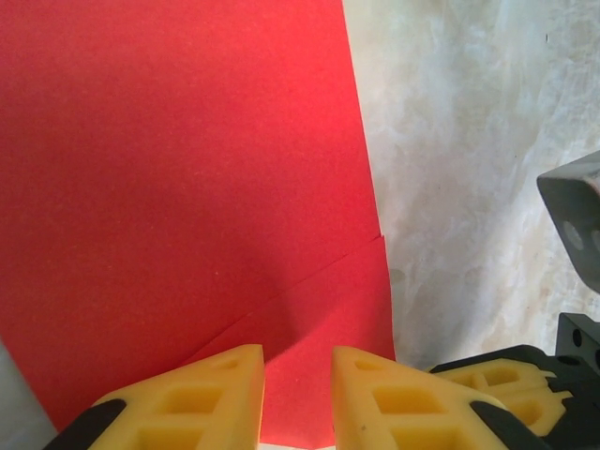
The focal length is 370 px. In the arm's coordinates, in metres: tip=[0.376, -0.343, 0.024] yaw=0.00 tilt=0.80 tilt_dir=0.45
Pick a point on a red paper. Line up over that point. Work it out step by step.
Red paper: at (184, 164)
Where the gripper would land: (275, 351)
Error right in the image ≈ -0.024 m
Error up in the image ≈ 0.049 m
Image right, in the arm's axes = (cos(yaw), sin(yaw)) = (cos(0.00), sin(0.00)) = (1.000, 0.000)
Image up, in the arm's axes = (-sin(yaw), cos(yaw)) = (0.000, 1.000)
Move = error right · image right + error up · image up = -0.024 · (1.000, 0.000) + 0.049 · (0.000, 1.000) = (-0.024, 0.049) m
Target = tip + move = (0.376, -0.343) + (-0.024, 0.049) = (0.352, -0.294) m
Length of the move = √((-0.024)² + 0.049²) = 0.055 m
Lined up before the move (within 0.02 m)? 0.055 ≥ 0.02, so no
